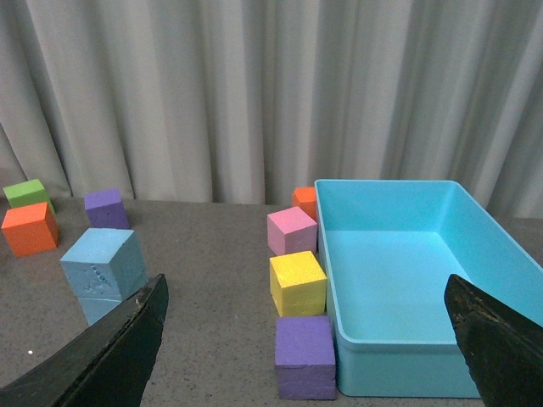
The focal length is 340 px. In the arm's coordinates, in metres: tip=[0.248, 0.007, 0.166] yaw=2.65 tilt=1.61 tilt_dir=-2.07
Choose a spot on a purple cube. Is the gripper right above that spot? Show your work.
Purple cube: pixel (304, 343)
Going straight down, the gripper lands: below the image
Error right in the image ≈ 0.018 m
Error up in the image ≈ 0.155 m
Image right, in the arm's axes = (cos(yaw), sin(yaw)) = (cos(2.65), sin(2.65)) = (-0.882, 0.472)
Image up, in the arm's axes = (-sin(yaw), cos(yaw)) = (-0.472, -0.882)
Move = error right × image right + error up × image up = 0.018 × (-0.882, 0.472) + 0.155 × (-0.472, -0.882) = (-0.089, -0.128) m
Target = tip + move = (0.248, 0.007) + (-0.089, -0.128) = (0.159, -0.121) m
Distance to move = √((-0.089)² + (-0.128)²) = 0.156 m
Lined up (within 0.02 m)? 0.156 ≥ 0.02, so no
